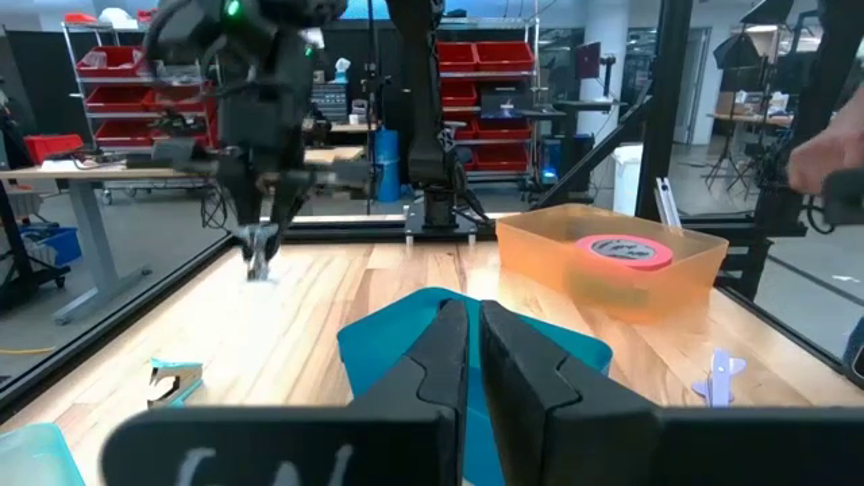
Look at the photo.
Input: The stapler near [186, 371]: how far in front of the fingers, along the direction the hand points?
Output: 23.1cm ahead.
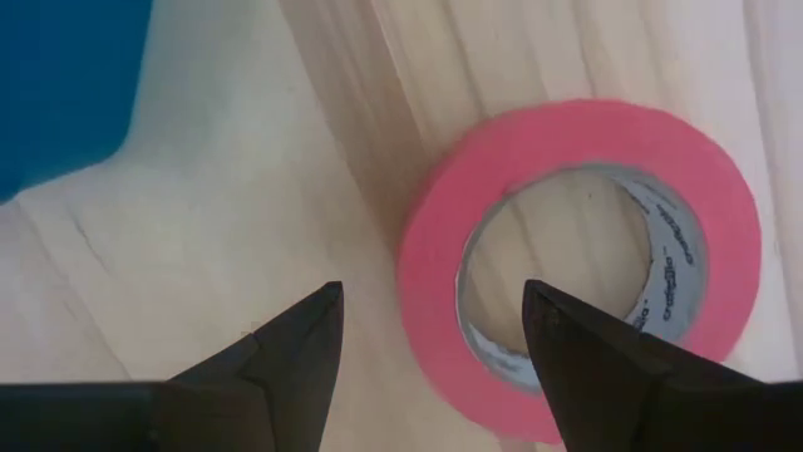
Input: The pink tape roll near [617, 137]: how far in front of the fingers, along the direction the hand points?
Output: 2.2cm ahead.
